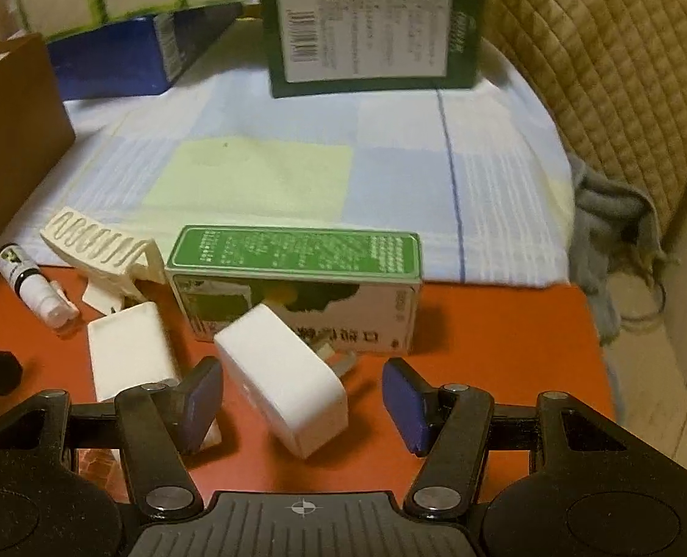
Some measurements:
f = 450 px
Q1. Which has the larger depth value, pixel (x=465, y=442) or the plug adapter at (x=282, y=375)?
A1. The plug adapter at (x=282, y=375), by depth.

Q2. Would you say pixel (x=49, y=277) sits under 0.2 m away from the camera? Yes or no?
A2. no

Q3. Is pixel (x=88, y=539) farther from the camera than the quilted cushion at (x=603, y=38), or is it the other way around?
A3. That would be the quilted cushion at (x=603, y=38).

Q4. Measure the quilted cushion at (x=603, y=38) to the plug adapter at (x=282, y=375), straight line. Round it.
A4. Somewhere around 0.59 m.

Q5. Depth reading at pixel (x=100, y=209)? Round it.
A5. About 0.30 m.

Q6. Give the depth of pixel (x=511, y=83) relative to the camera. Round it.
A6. Roughly 0.41 m.

